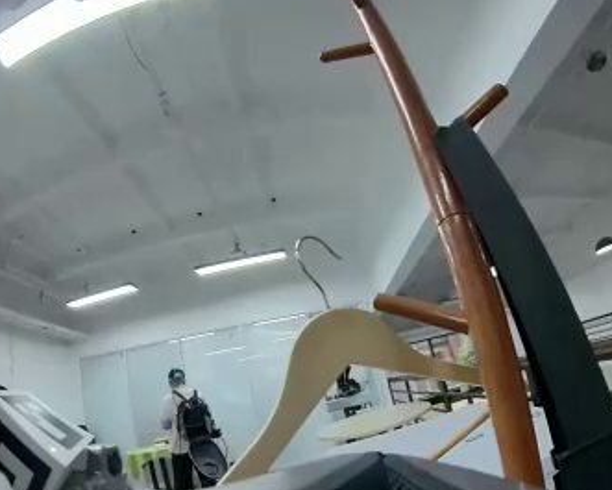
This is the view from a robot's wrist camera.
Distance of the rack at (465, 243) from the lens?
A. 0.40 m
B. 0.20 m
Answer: B
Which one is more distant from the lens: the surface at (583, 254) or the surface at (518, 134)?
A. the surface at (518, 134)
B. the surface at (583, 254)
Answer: B
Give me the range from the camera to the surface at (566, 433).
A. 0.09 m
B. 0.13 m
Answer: A
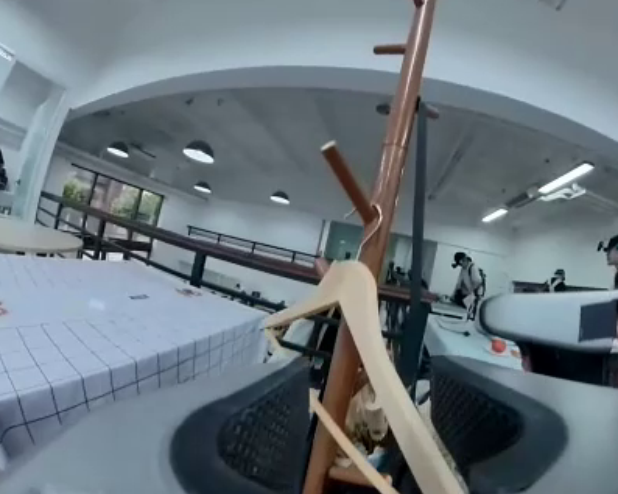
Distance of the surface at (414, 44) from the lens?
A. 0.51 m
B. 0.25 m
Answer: B
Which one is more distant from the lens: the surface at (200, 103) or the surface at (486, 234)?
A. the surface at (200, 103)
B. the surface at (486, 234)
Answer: B
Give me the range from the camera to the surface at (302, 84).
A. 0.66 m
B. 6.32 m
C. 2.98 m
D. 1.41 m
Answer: D
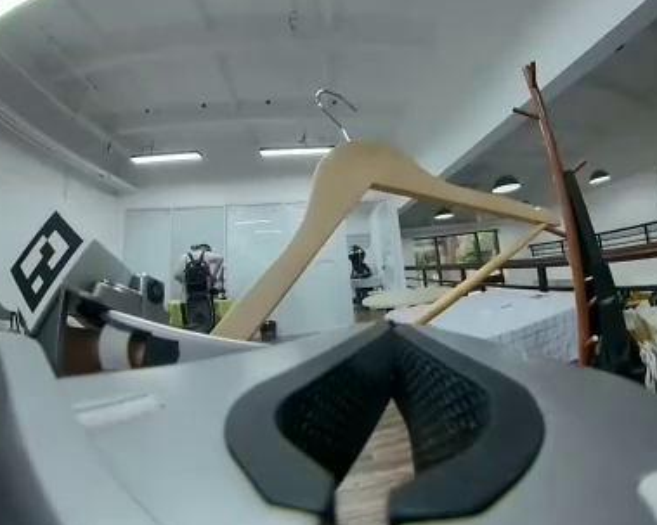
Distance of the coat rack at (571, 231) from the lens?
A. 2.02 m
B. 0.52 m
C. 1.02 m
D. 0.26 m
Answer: B
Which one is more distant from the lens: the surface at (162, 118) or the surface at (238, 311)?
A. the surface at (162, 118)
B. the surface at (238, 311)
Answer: A
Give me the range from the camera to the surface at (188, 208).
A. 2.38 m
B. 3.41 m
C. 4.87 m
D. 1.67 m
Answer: C
